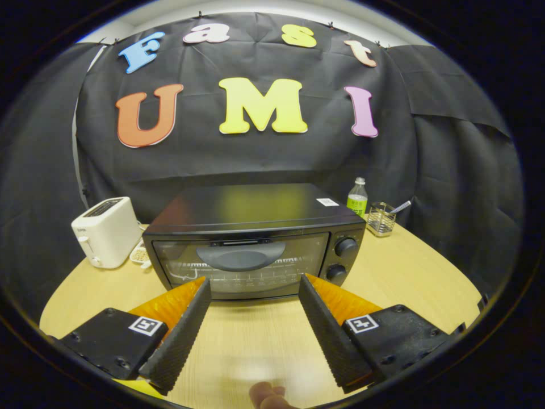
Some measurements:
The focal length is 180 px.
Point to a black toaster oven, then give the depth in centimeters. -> (251, 238), 22.2 centimeters
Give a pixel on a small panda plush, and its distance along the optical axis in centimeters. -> There isn't a small panda plush in this view.
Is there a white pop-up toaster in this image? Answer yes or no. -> Yes.
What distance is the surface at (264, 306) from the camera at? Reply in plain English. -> Approximately 28.8 centimeters.
